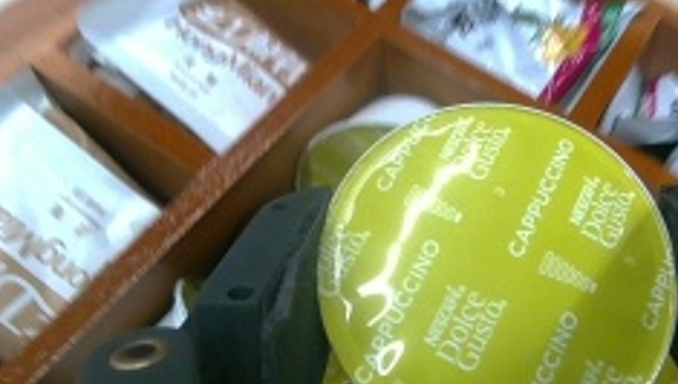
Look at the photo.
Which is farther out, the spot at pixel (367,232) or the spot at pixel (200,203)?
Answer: the spot at pixel (200,203)
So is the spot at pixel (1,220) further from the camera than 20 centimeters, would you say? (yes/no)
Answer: no
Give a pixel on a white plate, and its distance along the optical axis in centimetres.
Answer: not visible
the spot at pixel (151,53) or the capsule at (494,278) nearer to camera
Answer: the capsule at (494,278)
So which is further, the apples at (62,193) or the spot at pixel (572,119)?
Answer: can't see any apples
